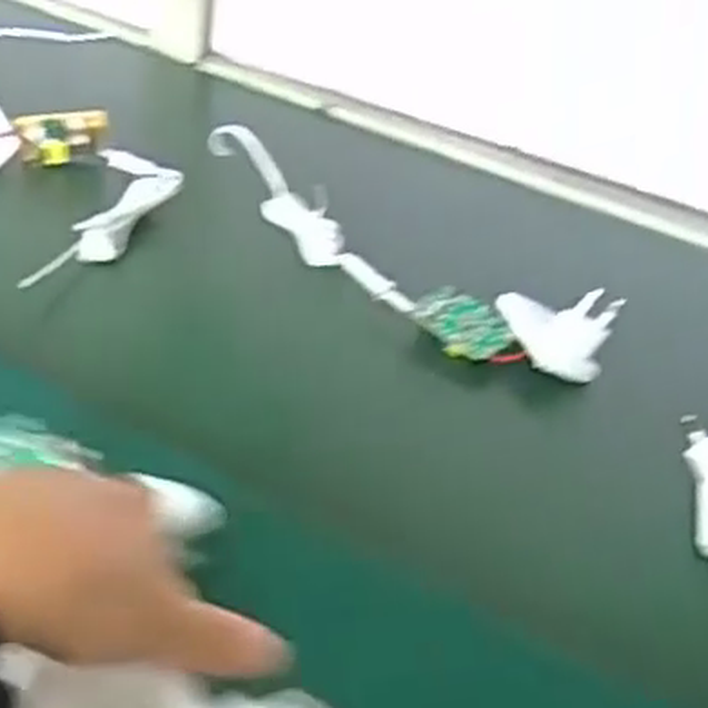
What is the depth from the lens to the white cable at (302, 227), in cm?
66.6
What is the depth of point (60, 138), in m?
0.70
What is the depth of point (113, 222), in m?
0.65
